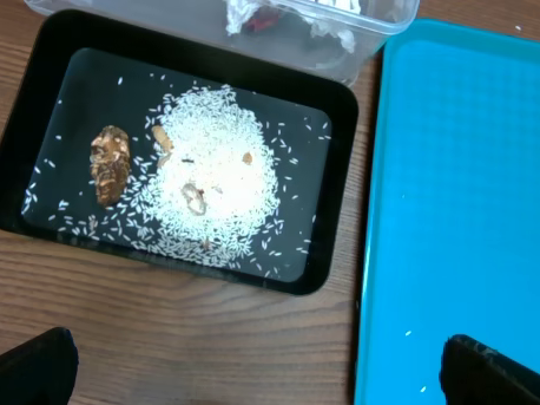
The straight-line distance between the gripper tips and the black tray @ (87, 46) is 34.2 centimeters.
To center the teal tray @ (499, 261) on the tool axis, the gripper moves 23.0 centimeters right and 13.1 centimeters down.
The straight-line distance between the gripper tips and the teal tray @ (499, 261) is 35.7 centimeters.
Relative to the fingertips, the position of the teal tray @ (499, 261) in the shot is higher.
